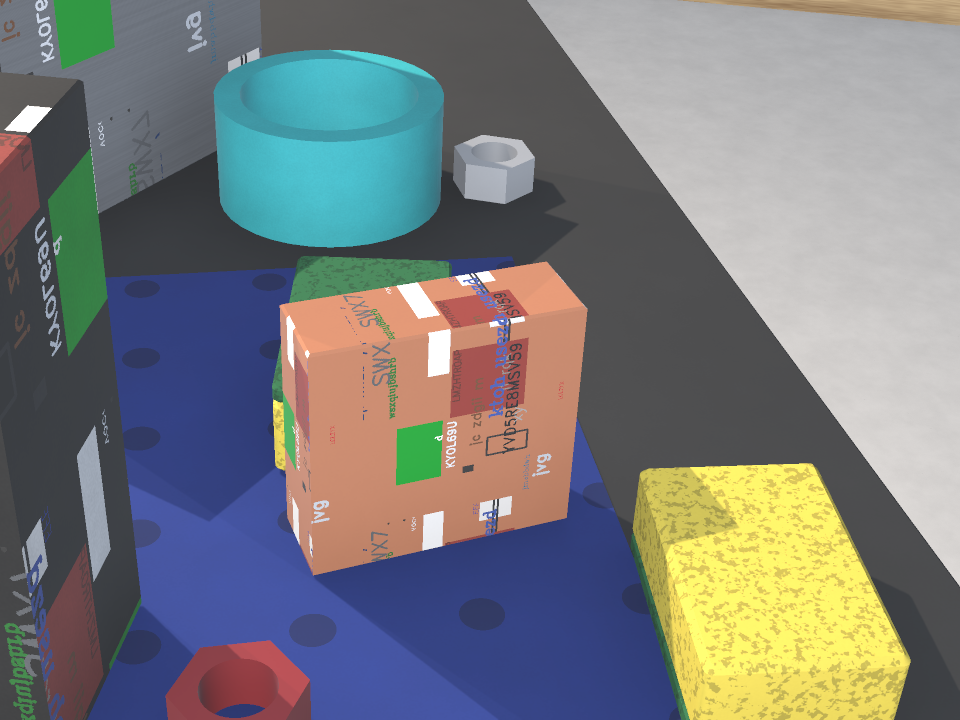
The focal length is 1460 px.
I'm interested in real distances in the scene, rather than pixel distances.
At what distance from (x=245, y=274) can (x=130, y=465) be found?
5.05 inches

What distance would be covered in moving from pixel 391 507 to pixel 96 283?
120 millimetres

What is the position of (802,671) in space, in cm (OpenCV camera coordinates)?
(8.3, 8.0, 37.5)

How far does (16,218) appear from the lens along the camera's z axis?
1.008 feet

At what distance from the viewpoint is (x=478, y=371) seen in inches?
16.57

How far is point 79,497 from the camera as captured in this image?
0.364 meters

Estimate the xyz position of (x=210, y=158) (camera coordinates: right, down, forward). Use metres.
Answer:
(-0.124, -0.093, 0.674)

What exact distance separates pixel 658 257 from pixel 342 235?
13.3 cm

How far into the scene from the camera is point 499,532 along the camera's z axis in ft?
1.506

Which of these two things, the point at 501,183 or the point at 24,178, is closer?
the point at 24,178

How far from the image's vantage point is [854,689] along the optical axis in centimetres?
38.1

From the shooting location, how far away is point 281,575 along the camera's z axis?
0.440m

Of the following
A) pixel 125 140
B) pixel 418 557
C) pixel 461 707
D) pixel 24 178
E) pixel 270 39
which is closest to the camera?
pixel 24 178

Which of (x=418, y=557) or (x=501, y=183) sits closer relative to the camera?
(x=418, y=557)

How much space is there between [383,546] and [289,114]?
0.927ft

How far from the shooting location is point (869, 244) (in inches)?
88.53

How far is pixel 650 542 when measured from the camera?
429mm
